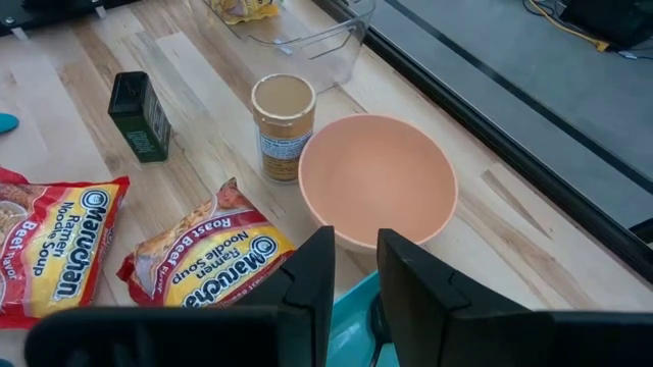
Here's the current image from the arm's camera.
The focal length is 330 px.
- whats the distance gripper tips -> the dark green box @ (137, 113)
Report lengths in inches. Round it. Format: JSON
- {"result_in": 11}
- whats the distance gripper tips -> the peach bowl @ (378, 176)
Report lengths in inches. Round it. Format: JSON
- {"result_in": 11}
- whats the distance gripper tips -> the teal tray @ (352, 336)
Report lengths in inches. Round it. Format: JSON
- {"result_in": 9}
